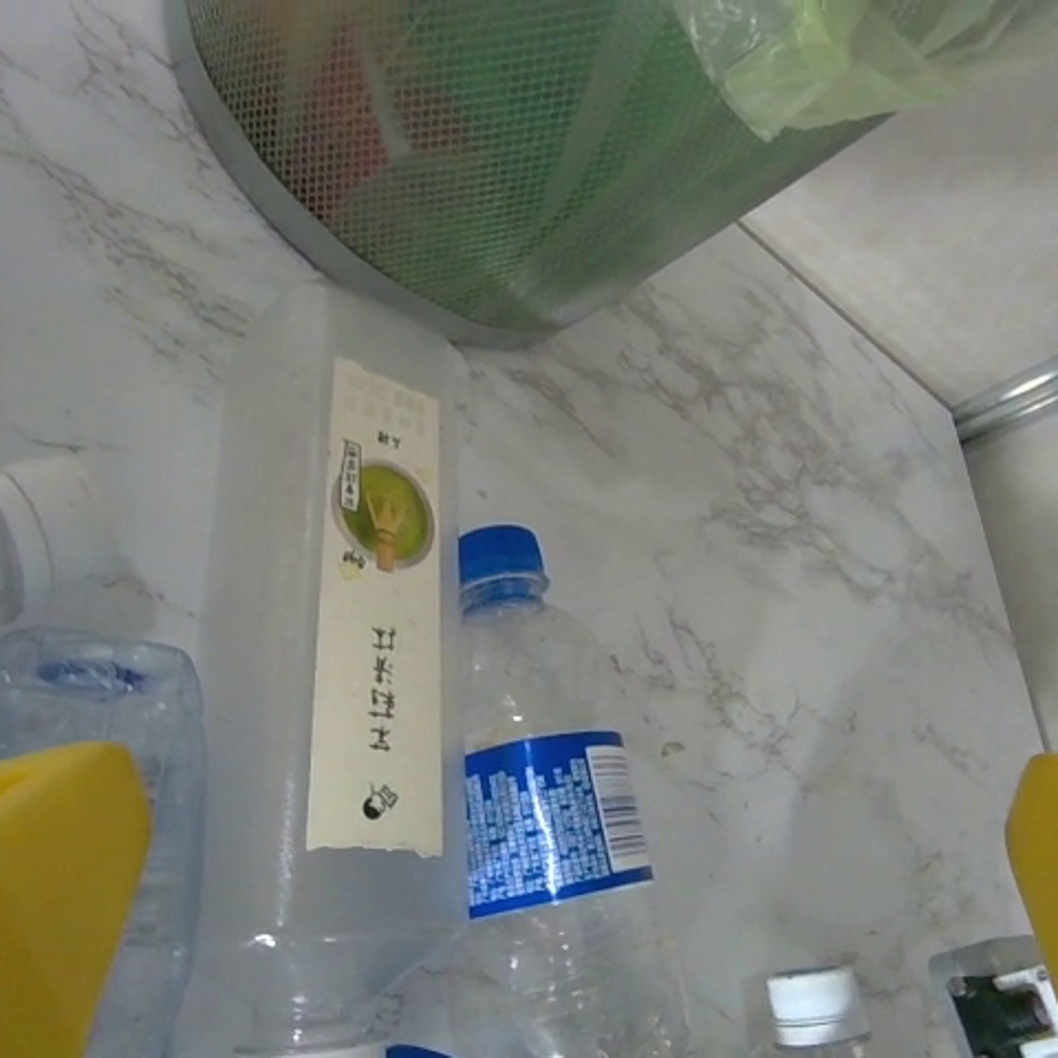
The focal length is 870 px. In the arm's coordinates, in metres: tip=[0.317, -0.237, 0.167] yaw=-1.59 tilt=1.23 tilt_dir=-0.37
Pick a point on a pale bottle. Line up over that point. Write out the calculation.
Pale bottle: at (362, 664)
Going straight down, the gripper lands at: (150, 910)
Gap right in the image ≈ 0.025 m
Gap up in the image ≈ 0.052 m
Image right, in the arm's axes = (cos(yaw), sin(yaw)) = (cos(-1.59), sin(-1.59)) = (-0.019, -1.000)
Image up, in the arm's axes = (-sin(yaw), cos(yaw)) = (1.000, -0.019)
Move = gap right * image right + gap up * image up = 0.025 * (-0.019, -1.000) + 0.052 * (1.000, -0.019) = (0.052, -0.026) m
Goal = tip + move = (0.317, -0.237) + (0.052, -0.026) = (0.369, -0.263) m
Distance to move = sqrt(0.052^2 + (-0.026)^2) = 0.058 m
Already lined up (within 0.02 m)? 0.058 >= 0.02, so no
